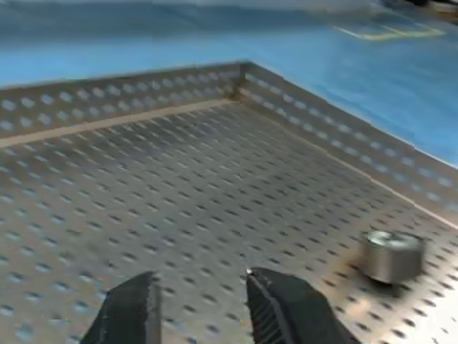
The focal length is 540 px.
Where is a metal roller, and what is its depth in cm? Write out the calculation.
Position in the image: (393, 254)
Opposite edges: (361, 254), (422, 260)
Size in the image = √((422 − 361)² + (260 − 254)²) = 61 px
Actual size ≈ 3.5 cm
Depth = focal length × actual size / size in the image = 540 × 3.5 / 61 = 31.0 cm
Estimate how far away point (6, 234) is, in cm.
27.8
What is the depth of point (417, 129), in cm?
59.8
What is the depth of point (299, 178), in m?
0.41
